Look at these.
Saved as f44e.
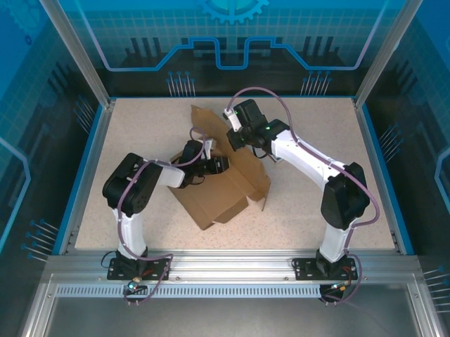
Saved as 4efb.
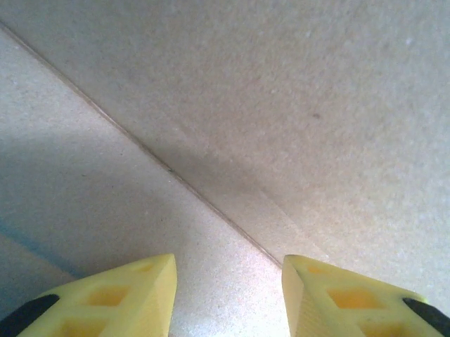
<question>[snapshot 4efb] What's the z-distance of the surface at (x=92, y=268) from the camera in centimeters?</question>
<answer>9.0 cm or so.</answer>
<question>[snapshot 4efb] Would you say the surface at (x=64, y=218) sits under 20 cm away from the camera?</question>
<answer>yes</answer>
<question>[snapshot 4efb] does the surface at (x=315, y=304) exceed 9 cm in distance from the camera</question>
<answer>no</answer>
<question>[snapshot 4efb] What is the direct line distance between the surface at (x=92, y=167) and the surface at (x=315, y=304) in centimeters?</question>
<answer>Best guess: 8.3 cm.</answer>
